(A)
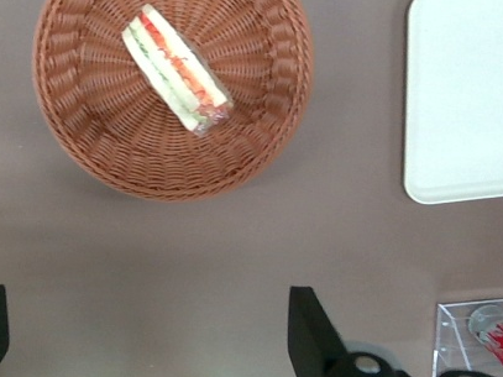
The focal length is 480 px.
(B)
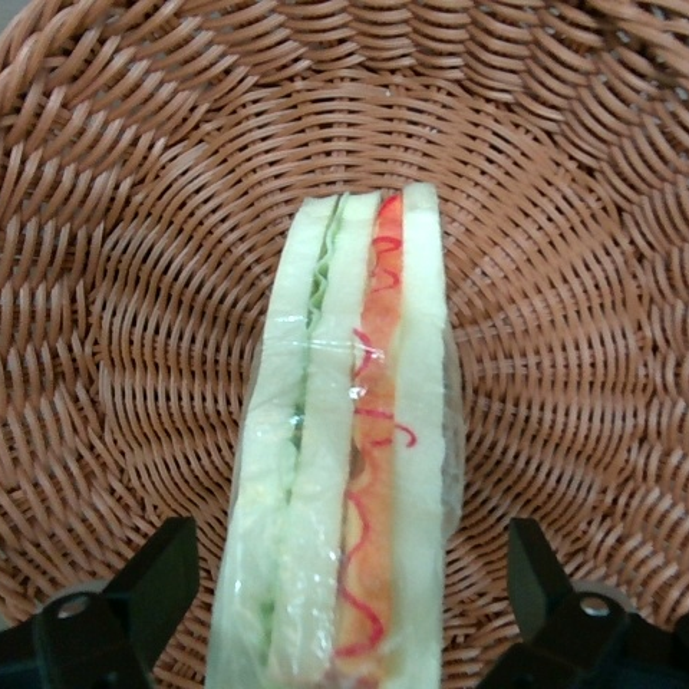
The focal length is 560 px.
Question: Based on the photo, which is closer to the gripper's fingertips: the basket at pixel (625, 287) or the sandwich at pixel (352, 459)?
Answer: sandwich

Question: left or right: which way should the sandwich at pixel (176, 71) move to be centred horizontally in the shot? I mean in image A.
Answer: right

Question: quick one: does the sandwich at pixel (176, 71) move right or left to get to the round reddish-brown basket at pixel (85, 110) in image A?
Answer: left

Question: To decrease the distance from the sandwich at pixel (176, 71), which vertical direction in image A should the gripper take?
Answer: up

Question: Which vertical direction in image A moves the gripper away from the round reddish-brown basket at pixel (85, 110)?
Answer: down

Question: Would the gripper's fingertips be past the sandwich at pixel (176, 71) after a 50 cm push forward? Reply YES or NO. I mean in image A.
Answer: YES

